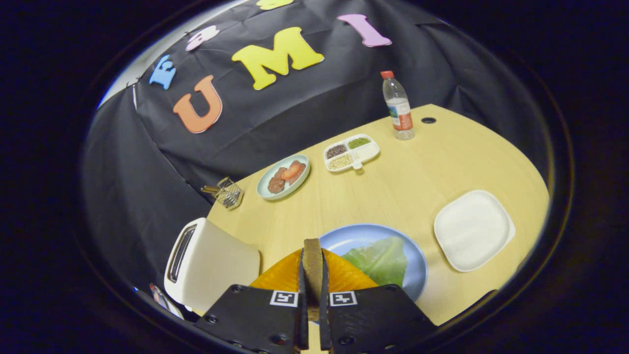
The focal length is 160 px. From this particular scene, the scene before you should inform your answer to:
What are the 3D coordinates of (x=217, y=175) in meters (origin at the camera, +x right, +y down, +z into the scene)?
(-0.598, -0.034, 0.794)

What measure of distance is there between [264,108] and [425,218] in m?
0.743

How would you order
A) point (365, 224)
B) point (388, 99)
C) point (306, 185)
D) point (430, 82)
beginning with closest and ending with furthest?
point (365, 224) → point (388, 99) → point (306, 185) → point (430, 82)

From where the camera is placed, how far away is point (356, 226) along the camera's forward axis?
240 mm

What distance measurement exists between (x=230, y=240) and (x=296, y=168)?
0.326 m

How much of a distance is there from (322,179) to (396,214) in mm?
231

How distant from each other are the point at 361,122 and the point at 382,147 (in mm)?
344

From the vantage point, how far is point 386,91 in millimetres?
312

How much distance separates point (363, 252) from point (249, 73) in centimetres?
84.3

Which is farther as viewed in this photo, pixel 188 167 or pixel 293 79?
pixel 188 167

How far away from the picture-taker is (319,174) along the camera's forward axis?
456 millimetres

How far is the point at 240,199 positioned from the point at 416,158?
0.593m

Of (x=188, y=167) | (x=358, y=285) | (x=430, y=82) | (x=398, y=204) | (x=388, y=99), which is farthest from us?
(x=188, y=167)

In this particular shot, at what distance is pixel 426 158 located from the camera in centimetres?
30.9

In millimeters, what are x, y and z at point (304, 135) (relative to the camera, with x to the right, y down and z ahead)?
(-69, -242, 719)

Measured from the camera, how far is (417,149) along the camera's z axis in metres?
0.345

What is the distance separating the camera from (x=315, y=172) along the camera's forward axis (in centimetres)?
46.8

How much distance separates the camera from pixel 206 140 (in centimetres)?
66.9

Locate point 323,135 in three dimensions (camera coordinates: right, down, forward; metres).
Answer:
(0.019, -0.244, 0.727)

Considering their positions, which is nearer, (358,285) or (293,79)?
(358,285)

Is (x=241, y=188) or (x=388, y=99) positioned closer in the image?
(x=388, y=99)

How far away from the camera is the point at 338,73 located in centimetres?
53.3

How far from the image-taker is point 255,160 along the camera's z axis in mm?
774
